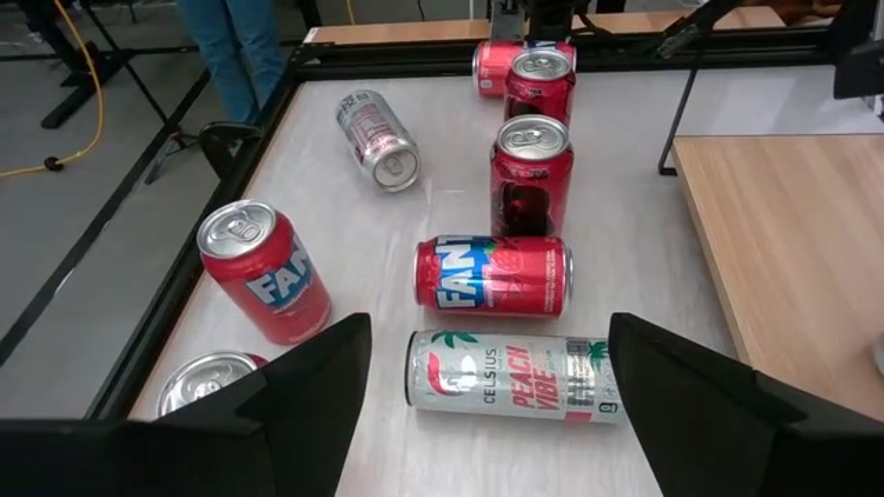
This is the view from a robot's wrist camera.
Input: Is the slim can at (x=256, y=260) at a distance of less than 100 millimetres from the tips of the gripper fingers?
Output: nope
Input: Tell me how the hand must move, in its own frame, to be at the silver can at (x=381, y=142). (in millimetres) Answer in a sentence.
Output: The gripper-frame move from the fingertips to the silver can at (x=381, y=142) is 76 millimetres to the left, 6 millimetres up and 366 millimetres forward.
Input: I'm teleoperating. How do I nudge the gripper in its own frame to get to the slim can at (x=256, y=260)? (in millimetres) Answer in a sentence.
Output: In the end effector's own frame, reaching the slim can at (x=256, y=260) takes a move of 137 millimetres to the left, 51 millimetres down and 181 millimetres forward.
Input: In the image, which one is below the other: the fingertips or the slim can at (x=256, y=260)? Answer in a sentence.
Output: In the image, the fingertips are below the slim can at (x=256, y=260).
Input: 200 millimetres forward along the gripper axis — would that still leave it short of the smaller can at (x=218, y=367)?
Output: nope
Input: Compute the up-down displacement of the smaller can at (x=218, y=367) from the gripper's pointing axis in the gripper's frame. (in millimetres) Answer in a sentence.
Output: The up/down move of the end effector in its own frame that lines it up with the smaller can at (x=218, y=367) is 85 millimetres down.
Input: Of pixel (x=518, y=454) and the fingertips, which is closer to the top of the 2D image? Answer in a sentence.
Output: The fingertips are nearer the top of the 2D image than pixel (x=518, y=454).
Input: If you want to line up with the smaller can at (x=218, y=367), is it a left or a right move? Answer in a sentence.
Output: With the gripper as reference, the smaller can at (x=218, y=367) sits to the left.
